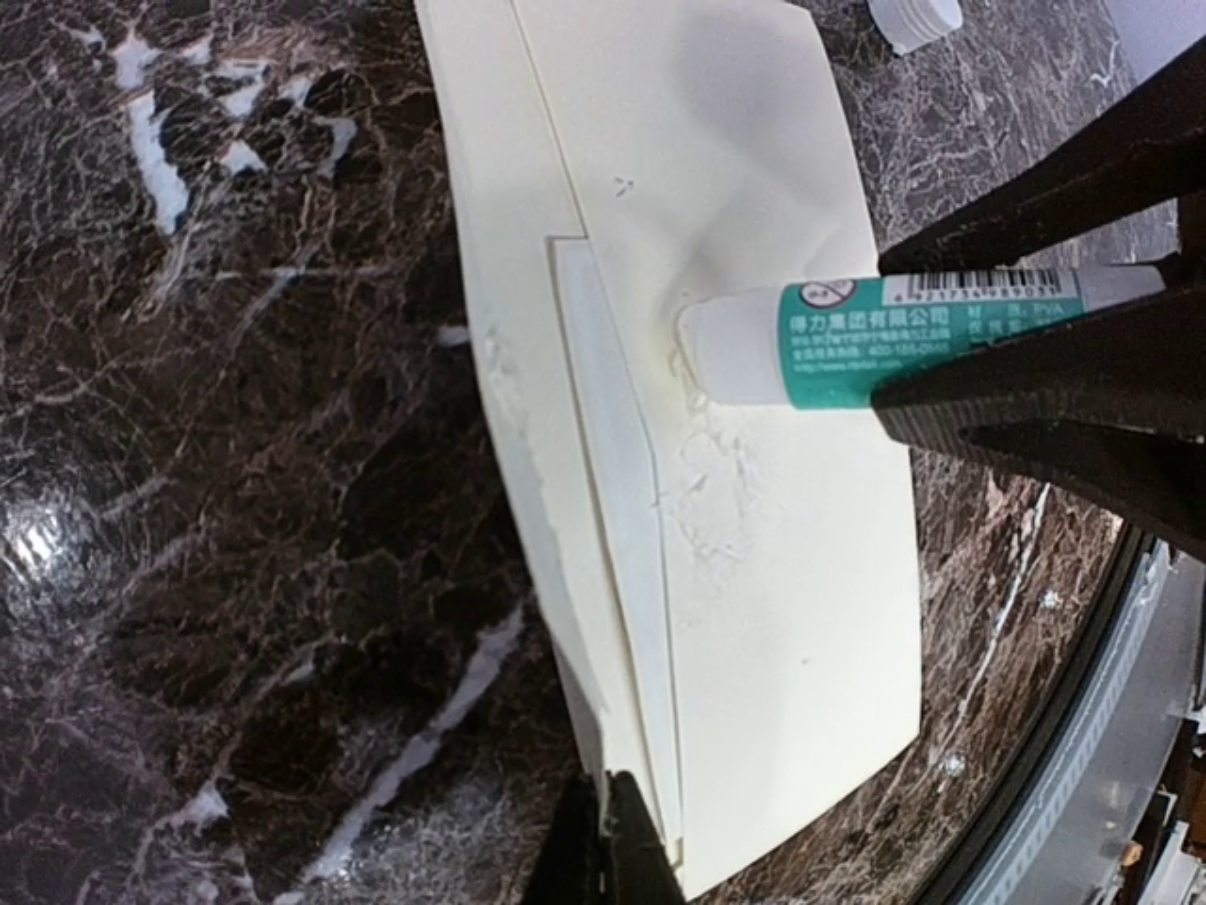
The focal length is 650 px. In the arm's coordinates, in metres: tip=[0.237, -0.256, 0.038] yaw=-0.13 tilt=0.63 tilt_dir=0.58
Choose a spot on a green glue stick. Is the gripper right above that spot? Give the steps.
Green glue stick: at (814, 344)
Spot straight below the gripper: (534, 737)
Gap right in the image ≈ 0.035 m
Gap up in the image ≈ 0.071 m
Image right, in the arm's axes = (cos(yaw), sin(yaw)) = (cos(-0.13), sin(-0.13)) = (0.992, -0.130)
Image up, in the arm's axes = (-sin(yaw), cos(yaw)) = (0.130, 0.992)
Move = gap right × image right + gap up × image up = 0.035 × (0.992, -0.130) + 0.071 × (0.130, 0.992) = (0.044, 0.066) m
New position = tip + move = (0.237, -0.256) + (0.044, 0.066) = (0.281, -0.190) m
Distance to move = √(0.044² + 0.066²) = 0.079 m
Lined up (within 0.02 m)? 0.079 ≥ 0.02, so no
